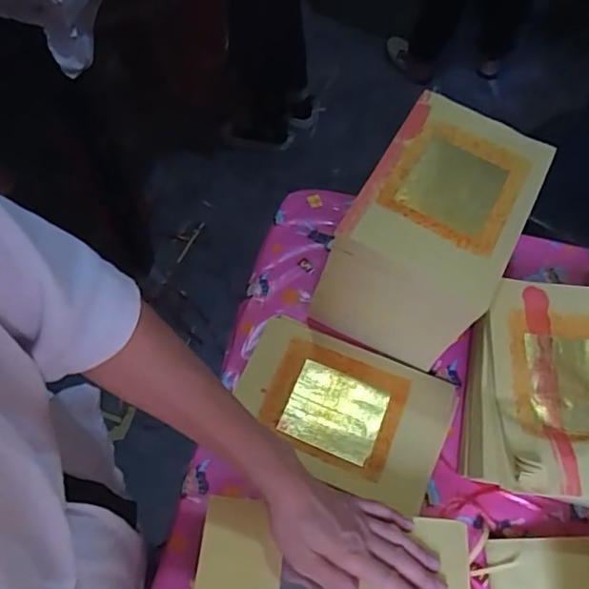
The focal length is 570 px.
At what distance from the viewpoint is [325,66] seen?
1863mm

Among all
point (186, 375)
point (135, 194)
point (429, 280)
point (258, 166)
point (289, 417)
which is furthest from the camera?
point (258, 166)

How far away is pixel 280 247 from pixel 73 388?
0.32 meters

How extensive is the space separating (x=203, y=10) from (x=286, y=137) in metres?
0.44

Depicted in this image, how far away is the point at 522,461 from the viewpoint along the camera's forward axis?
0.51 m

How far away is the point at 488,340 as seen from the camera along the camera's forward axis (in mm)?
592

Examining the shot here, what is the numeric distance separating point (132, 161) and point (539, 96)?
123.5 cm

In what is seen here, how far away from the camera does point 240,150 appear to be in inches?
72.09

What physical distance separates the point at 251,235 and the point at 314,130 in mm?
416

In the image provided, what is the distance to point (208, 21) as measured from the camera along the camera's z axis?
1.65 metres

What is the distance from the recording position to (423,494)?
1.991 ft

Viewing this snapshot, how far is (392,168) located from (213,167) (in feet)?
4.26

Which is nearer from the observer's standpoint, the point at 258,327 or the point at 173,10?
the point at 258,327

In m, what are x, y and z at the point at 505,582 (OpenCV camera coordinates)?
(0.206, 0.281, 0.558)

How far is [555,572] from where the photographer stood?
55.8 centimetres

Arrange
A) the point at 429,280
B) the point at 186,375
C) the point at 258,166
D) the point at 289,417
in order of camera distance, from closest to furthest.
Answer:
the point at 186,375 < the point at 429,280 < the point at 289,417 < the point at 258,166

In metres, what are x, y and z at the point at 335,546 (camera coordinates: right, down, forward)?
(0.033, 0.203, 0.460)

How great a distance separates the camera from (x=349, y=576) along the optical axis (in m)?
0.47

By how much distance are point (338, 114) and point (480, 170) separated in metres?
1.29

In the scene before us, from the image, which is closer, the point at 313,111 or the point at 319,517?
the point at 319,517

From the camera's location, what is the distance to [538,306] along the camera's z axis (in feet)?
2.03

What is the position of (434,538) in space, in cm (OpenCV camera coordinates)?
(12.3, 21.4, 50.3)

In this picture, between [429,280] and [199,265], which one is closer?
[429,280]
